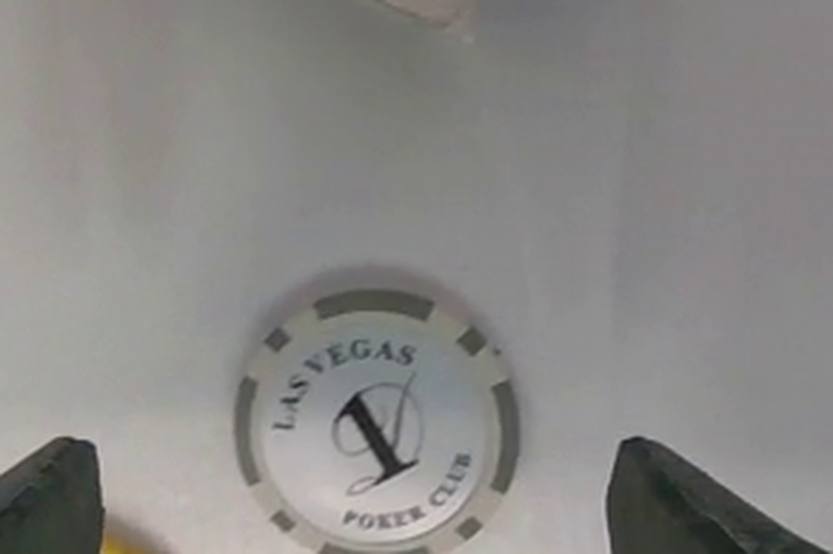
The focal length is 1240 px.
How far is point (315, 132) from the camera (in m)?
0.17
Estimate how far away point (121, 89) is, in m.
0.17
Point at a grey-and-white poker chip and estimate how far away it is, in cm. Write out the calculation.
Pixel: (377, 392)
Endpoints: (235, 428), (517, 428)
Apparent size = 517 - 235 = 282 px
Real size ≈ 4.0 cm
Distance = focal length * real size / apparent size = 1240 * 4.0 / 282 = 17.6 cm
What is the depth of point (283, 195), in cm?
16.9
